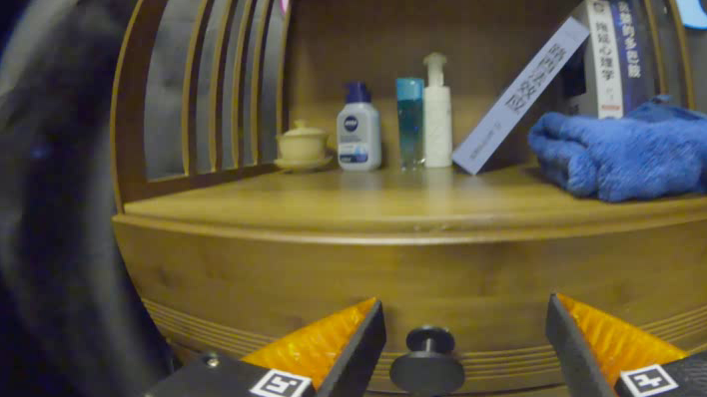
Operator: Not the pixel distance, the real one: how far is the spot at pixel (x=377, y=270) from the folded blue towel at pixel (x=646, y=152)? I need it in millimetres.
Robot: 174 millimetres
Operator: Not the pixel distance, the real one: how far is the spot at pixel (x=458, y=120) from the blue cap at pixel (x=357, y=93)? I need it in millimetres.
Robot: 174 millimetres
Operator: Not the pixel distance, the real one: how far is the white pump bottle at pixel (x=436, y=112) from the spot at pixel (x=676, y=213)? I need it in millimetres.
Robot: 358 millimetres
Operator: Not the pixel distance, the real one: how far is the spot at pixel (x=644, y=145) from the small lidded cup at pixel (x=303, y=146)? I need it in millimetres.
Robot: 408 millimetres
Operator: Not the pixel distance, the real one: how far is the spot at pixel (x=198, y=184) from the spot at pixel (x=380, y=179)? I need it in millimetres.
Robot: 214 millimetres
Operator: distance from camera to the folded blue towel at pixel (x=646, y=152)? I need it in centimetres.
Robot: 13 centimetres
